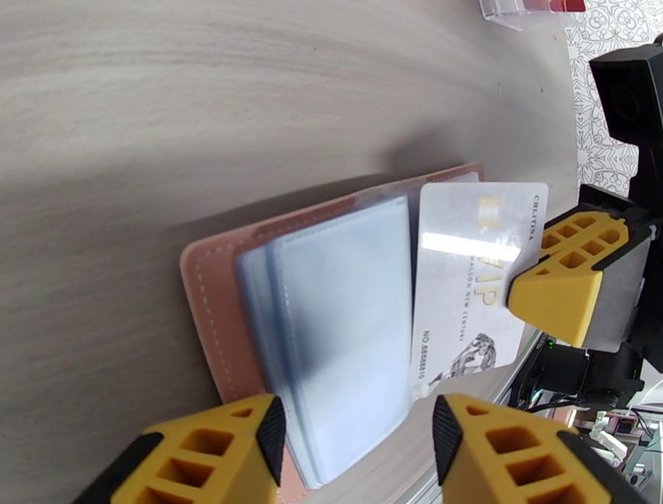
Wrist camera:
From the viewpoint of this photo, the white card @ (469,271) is 13 cm away.
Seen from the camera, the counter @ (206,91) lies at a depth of 8 cm.
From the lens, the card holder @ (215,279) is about 8 cm away.
